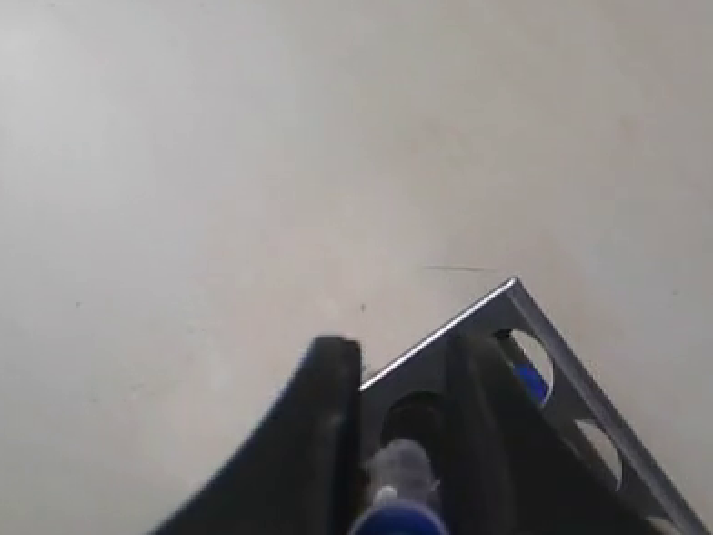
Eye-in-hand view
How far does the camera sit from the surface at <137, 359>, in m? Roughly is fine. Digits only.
0.31
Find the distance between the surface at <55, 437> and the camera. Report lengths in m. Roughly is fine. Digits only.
0.31
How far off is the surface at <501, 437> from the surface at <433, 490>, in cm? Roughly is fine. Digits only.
3
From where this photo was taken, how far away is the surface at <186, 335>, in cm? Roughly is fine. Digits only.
31
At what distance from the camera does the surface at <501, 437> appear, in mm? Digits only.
91
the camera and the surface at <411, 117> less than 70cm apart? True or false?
True.
